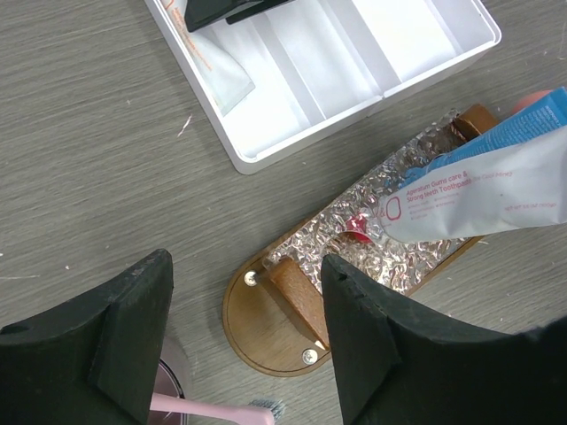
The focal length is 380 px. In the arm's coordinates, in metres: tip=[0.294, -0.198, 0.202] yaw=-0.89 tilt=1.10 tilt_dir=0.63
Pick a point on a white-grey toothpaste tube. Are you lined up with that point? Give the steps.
White-grey toothpaste tube: at (495, 190)
Where the gripper would land, going straight down: (228, 281)
Gap right in the picture ≈ 0.117 m
Gap up in the picture ≈ 0.034 m
Picture right, in the arm's axes = (cos(yaw), sin(yaw)) = (cos(-0.89), sin(-0.89)) = (0.629, -0.777)
Picture up, in the arm's axes = (-sin(yaw), cos(yaw)) = (0.777, 0.629)
Move = gap right × picture right + gap up × picture up = 0.117 × (0.629, -0.777) + 0.034 × (0.777, 0.629) = (0.100, -0.070) m
Target = tip + move = (0.294, -0.198) + (0.100, -0.070) = (0.394, -0.268) m
Length of the move = √(0.100² + (-0.070)²) = 0.122 m
Lined up (within 0.02 m)? 0.122 ≥ 0.02, so no
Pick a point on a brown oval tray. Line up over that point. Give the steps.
Brown oval tray: at (274, 329)
Where the gripper would land, going straight down: (228, 281)
Gap right in the picture ≈ 0.037 m
Gap up in the picture ≈ -0.037 m
Picture right, in the arm's axes = (cos(yaw), sin(yaw)) = (cos(-0.89), sin(-0.89)) = (0.629, -0.777)
Picture up, in the arm's axes = (-sin(yaw), cos(yaw)) = (0.777, 0.629)
Move = gap right × picture right + gap up × picture up = 0.037 × (0.629, -0.777) + (-0.037) × (0.777, 0.629) = (-0.005, -0.052) m
Target = tip + move = (0.294, -0.198) + (-0.005, -0.052) = (0.289, -0.250) m
Length of the move = √((-0.005)² + (-0.052)²) = 0.052 m
Lined up already (within 0.02 m)? 0.052 ≥ 0.02, so no
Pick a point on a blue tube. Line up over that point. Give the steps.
Blue tube: at (547, 119)
Where the gripper would land, going straight down: (228, 281)
Gap right in the picture ≈ 0.142 m
Gap up in the picture ≈ 0.068 m
Picture right, in the arm's axes = (cos(yaw), sin(yaw)) = (cos(-0.89), sin(-0.89)) = (0.629, -0.777)
Picture up, in the arm's axes = (-sin(yaw), cos(yaw)) = (0.777, 0.629)
Move = gap right × picture right + gap up × picture up = 0.142 × (0.629, -0.777) + 0.068 × (0.777, 0.629) = (0.142, -0.068) m
Target = tip + move = (0.294, -0.198) + (0.142, -0.068) = (0.436, -0.266) m
Length of the move = √(0.142² + (-0.068)²) = 0.157 m
Lined up already (within 0.02 m)? 0.157 ≥ 0.02, so no
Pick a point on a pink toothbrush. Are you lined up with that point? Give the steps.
Pink toothbrush: at (216, 410)
Where the gripper would land, going straight down: (228, 281)
Gap right in the picture ≈ -0.009 m
Gap up in the picture ≈ -0.073 m
Picture right, in the arm's axes = (cos(yaw), sin(yaw)) = (cos(-0.89), sin(-0.89)) = (0.629, -0.777)
Picture up, in the arm's axes = (-sin(yaw), cos(yaw)) = (0.777, 0.629)
Move = gap right × picture right + gap up × picture up = -0.009 × (0.629, -0.777) + (-0.073) × (0.777, 0.629) = (-0.062, -0.039) m
Target = tip + move = (0.294, -0.198) + (-0.062, -0.039) = (0.232, -0.237) m
Length of the move = √((-0.062)² + (-0.039)²) = 0.073 m
Lined up (within 0.02 m)? 0.073 ≥ 0.02, so no
